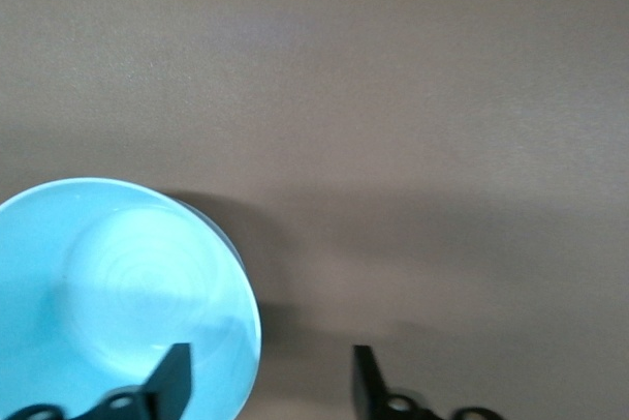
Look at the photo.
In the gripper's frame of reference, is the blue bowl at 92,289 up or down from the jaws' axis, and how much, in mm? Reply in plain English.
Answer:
The TCP, moving up or down in the end effector's frame to center on the blue bowl at 92,289, needs to go 23 mm up.
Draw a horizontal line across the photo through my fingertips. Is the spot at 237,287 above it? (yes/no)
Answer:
Yes.
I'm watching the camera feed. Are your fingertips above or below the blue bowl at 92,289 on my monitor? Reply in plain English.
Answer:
The fingertips appear below the blue bowl at 92,289 in the 2D image.
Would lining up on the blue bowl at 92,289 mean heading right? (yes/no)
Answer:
No
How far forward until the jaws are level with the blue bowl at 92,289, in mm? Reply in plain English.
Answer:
Counting only the direction the gripper points, the blue bowl at 92,289 is ahead of the jaw tips by 27 mm.
